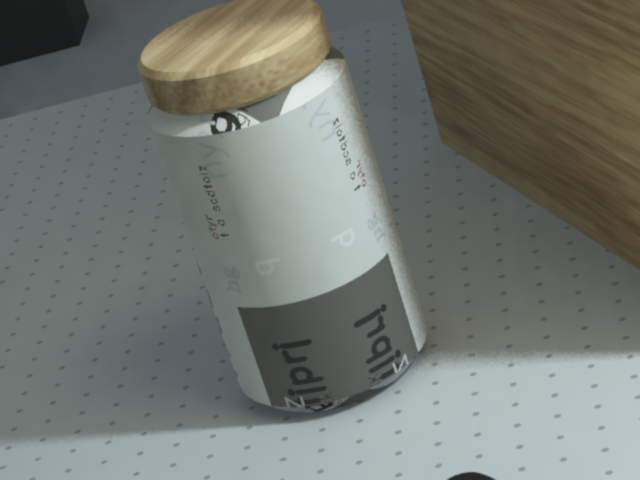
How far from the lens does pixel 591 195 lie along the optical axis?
0.762 m

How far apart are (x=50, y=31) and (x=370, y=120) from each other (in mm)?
3041

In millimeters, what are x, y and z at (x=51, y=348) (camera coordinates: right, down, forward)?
(-101, 41, 827)

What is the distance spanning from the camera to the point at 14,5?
3899 millimetres

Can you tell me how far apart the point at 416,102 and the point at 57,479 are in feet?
0.908

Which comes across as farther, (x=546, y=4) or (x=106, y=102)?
(x=106, y=102)

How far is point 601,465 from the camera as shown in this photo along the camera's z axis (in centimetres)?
64.9

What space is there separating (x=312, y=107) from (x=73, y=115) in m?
0.383

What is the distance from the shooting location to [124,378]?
0.788m

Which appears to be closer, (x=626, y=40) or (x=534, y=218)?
(x=626, y=40)

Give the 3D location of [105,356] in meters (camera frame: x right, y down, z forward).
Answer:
(-0.078, 0.043, 0.808)

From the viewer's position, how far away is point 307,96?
68.1cm

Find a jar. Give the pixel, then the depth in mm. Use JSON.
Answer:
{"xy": [282, 203], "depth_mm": 687}

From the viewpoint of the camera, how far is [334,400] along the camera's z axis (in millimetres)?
717

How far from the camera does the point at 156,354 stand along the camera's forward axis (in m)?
0.797

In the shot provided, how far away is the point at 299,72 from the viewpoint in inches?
26.74

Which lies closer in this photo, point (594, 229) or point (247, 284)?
point (247, 284)

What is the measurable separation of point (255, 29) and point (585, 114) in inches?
4.73
